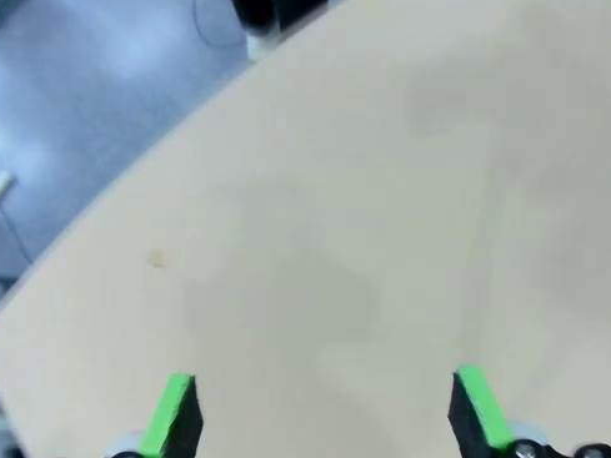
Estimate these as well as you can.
the spot at pixel 354,391 camera depth: 34.6 cm
the spot at pixel 165,51 range from camera: 167.1 cm
distance between the spot at pixel 165,51 and the spot at pixel 354,391: 168.2 cm
range to the spot at pixel 447,333: 34.7 cm
